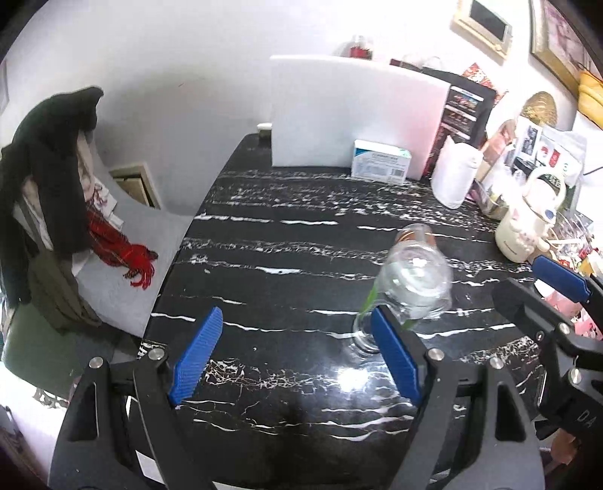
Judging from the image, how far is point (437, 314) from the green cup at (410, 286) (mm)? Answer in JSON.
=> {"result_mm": 174}
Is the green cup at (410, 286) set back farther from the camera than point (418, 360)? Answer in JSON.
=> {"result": true}
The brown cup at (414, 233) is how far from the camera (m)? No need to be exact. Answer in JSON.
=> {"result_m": 0.29}
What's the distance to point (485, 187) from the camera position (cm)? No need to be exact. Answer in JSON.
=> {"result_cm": 40}
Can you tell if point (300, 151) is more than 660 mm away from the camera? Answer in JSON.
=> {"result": false}
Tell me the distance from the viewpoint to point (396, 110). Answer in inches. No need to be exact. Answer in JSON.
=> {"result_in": 15}
